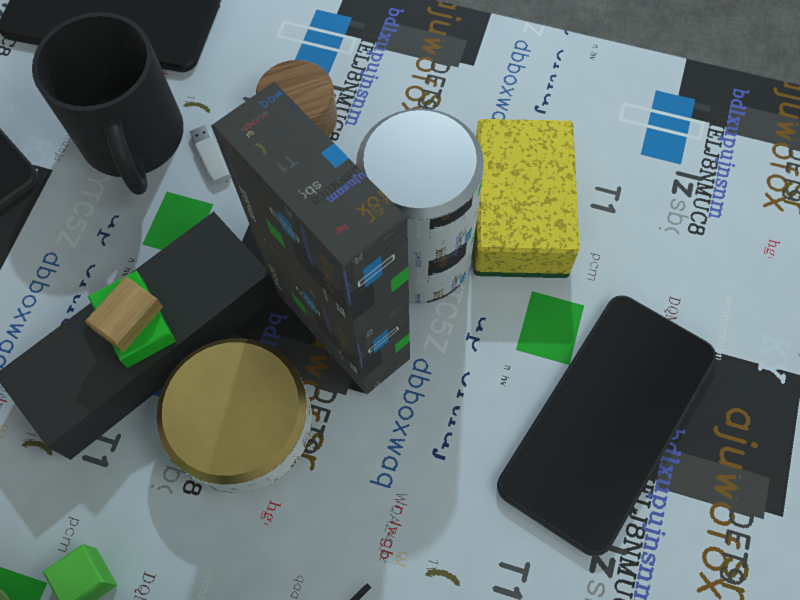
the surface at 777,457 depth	50.4 centimeters.
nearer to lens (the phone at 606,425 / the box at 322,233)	The box.
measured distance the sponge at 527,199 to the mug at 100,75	30.0 centimeters.
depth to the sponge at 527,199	52.5 centimeters.
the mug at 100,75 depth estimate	58.4 centimeters.
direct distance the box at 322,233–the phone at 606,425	23.6 centimeters.
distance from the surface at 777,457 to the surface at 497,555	17.4 centimeters.
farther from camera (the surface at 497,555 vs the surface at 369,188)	The surface at 497,555.
